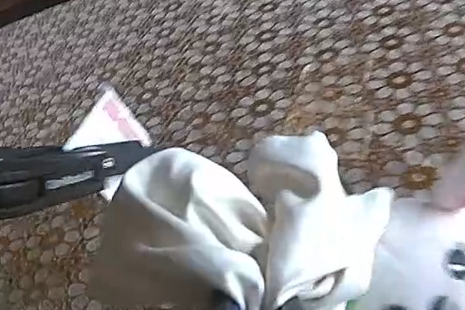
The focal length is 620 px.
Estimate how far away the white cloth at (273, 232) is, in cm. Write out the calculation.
Real size ≈ 6.7 cm
Endpoints: (117, 193), (373, 257)
Size in pixels = √((373 − 117)² + (257 − 193)²) = 264 px
Distance from the camera = focal length × real size / size in pixels = 620 × 6.7 / 264 = 15.7 cm
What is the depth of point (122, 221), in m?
0.15
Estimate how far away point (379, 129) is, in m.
0.38
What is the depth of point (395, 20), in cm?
45.8
